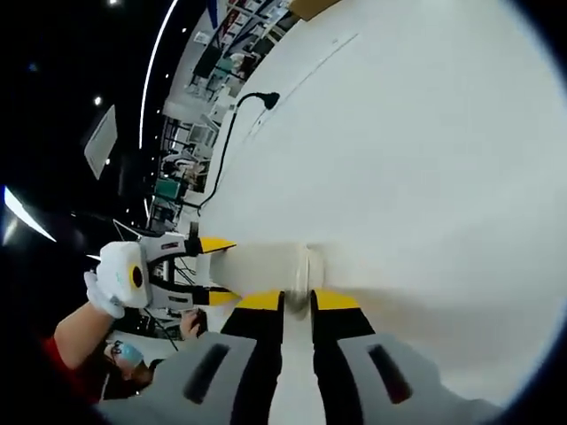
**Question:** Depth to the spot at pixel column 246, row 160, please.
**Answer:** 36.6 centimeters.

**Question:** The spot at pixel column 186, row 222 or the spot at pixel column 345, row 135, farther from camera?
**Answer:** The spot at pixel column 186, row 222.

**Question:** Estimate how far from the lens the spot at pixel column 251, row 254 is.
**Answer:** 18.9 centimeters.

**Question:** i need the depth for the spot at pixel column 274, row 156
**Answer:** 26.8 centimeters.

**Question:** I want to know how far the spot at pixel column 224, row 94 is from the camera.
**Answer:** 334.5 centimeters.

**Question:** Looking at this photo, what's the depth of the spot at pixel column 233, row 56?
**Answer:** 335.1 centimeters.

**Question:** Not the pixel distance, the real one: how far is the spot at pixel column 224, row 94 from the spot at pixel column 251, row 254?
**Answer:** 426.1 centimeters.

**Question:** I'm wondering how far the spot at pixel column 345, row 135 is from the spot at pixel column 274, row 156.
**Answer:** 13.0 centimeters.

